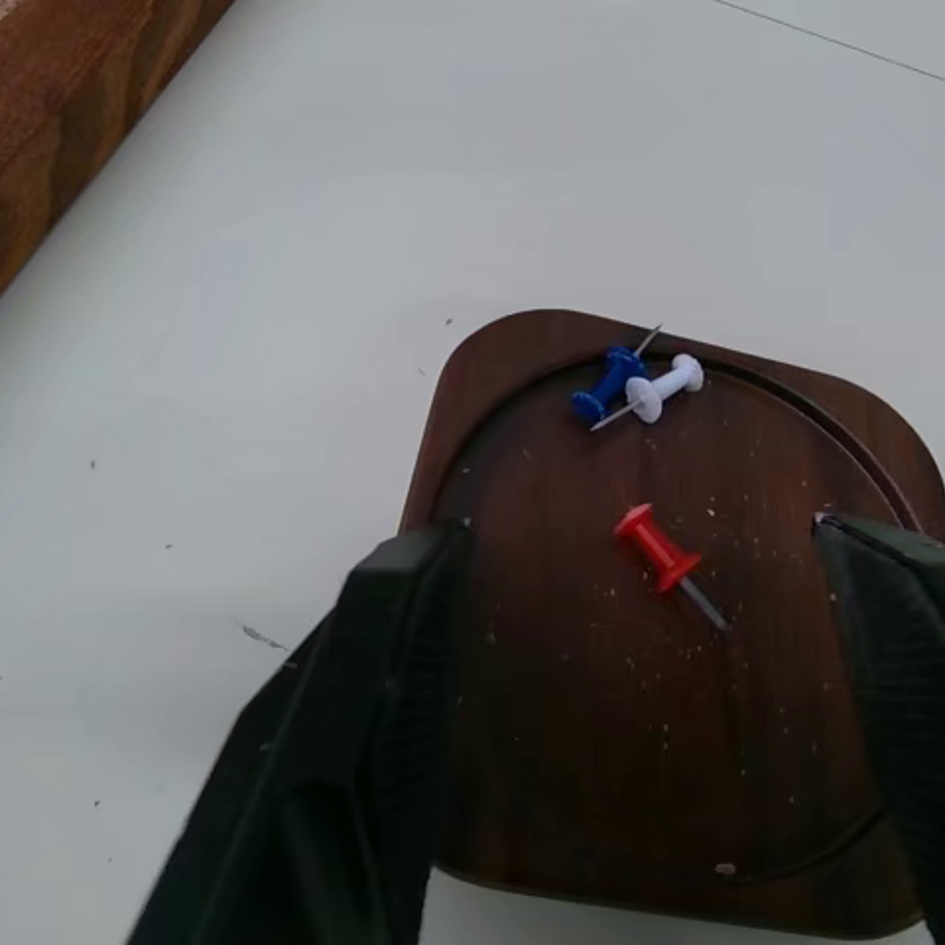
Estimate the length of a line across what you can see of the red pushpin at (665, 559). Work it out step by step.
Real size ~ 2.3 cm
Edges: (624, 518), (723, 617)
Apparent size = sqrt((723 - 624)**2 + (617 - 518)**2) = 140 px
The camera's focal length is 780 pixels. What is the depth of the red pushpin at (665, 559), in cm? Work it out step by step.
Depth = focal length * real size / apparent size = 780 * 2.3 / 140 = 12.8 cm
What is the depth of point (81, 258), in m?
0.134
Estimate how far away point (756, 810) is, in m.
0.115
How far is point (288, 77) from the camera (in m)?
0.165
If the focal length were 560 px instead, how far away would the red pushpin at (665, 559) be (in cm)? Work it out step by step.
Depth = focal length * real size / apparent size = 560 * 2.3 / 140 = 9.2 cm
